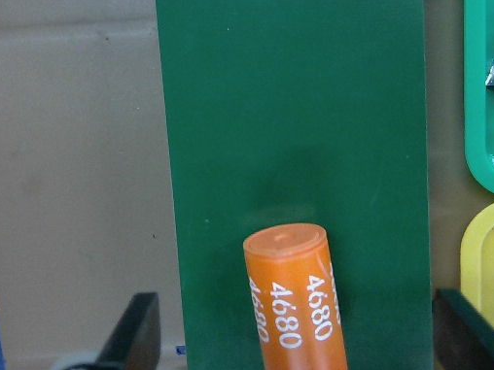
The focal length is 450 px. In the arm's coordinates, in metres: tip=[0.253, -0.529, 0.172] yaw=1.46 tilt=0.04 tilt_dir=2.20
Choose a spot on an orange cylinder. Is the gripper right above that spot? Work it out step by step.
Orange cylinder: at (288, 255)
Where the gripper would land: (283, 256)
Error right in the image ≈ 0.002 m
Error up in the image ≈ 0.000 m
Image right, in the arm's axes = (cos(yaw), sin(yaw)) = (cos(1.46), sin(1.46)) = (0.111, 0.994)
Image up, in the arm's axes = (-sin(yaw), cos(yaw)) = (-0.994, 0.111)
Move = error right * image right + error up * image up = 0.002 * (0.111, 0.994) + 0.000 * (-0.994, 0.111) = (0.000, 0.002) m
New position = tip + move = (0.253, -0.529) + (0.000, 0.002) = (0.253, -0.527) m
Distance to move = sqrt(0.000^2 + 0.002^2) = 0.002 m
Lined up (within 0.02 m)? 0.002 < 0.02, so yes
